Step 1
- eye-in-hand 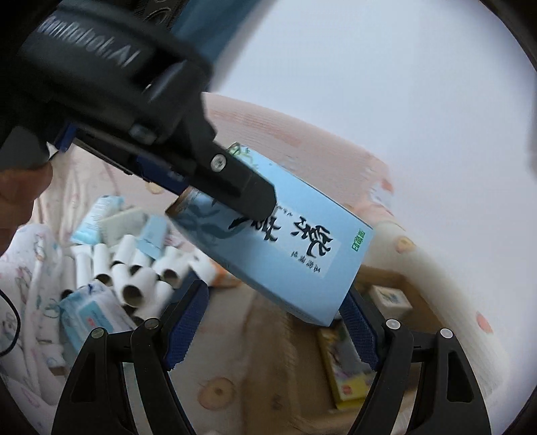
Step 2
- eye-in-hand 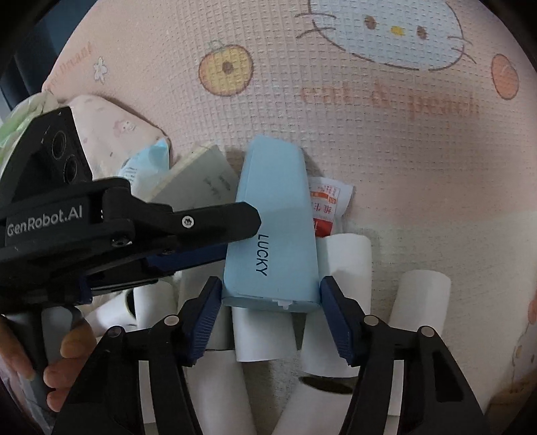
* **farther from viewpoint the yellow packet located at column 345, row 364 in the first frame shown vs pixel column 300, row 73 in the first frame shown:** pixel column 300, row 73 in the first frame shown
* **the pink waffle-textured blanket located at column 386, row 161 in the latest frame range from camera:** 18.0 cm
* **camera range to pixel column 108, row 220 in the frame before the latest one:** 37.9 cm
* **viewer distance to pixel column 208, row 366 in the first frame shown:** 26.1 cm
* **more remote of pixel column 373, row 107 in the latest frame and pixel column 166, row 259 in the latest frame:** pixel column 373, row 107 in the latest frame
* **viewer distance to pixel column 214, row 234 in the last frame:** 9.2 cm
